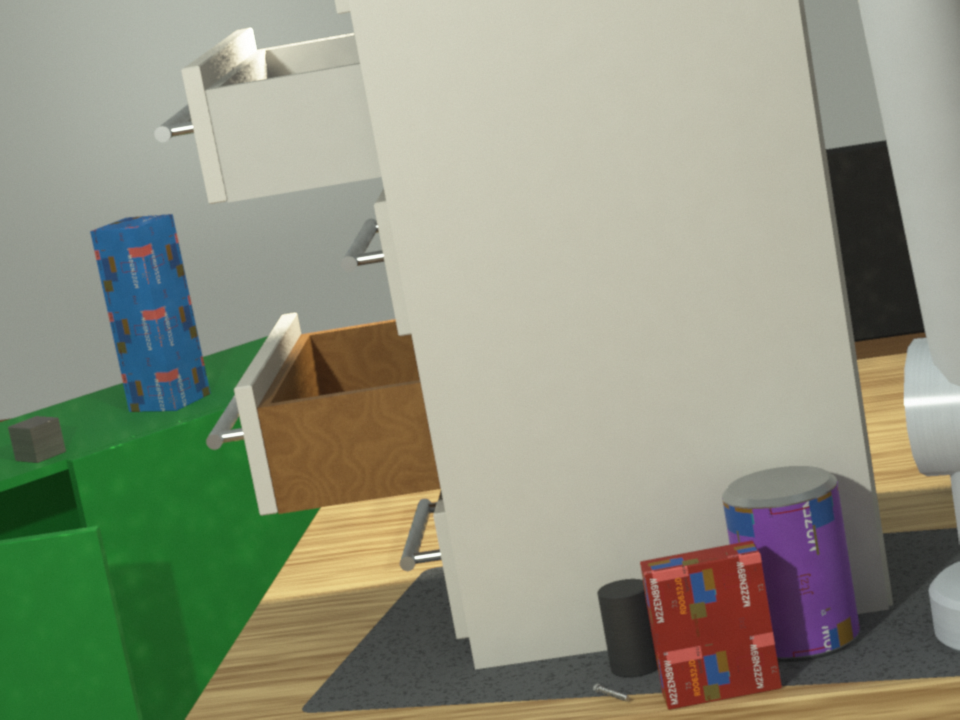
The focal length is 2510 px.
**For this image, determine the depth of the cylinder at (627, 628). I need it in m. A rough figure will do.**
1.6 m

**Need depth of the can at (798, 556) from the camera. I need it in m. A rough figure will do.**
1.6 m

**How far does the bolt at (609, 692) lie from the point of view of this shot? I need it in m. A rough figure will do.**
1.6 m

**For this image, determine the depth of the spot at pixel (450, 106). I need it in m. A rough figure will do.**
1.6 m

**Where along the depth axis is the box at (711, 624), counting from the camera? I need it in m. A rough figure will do.**
1.5 m

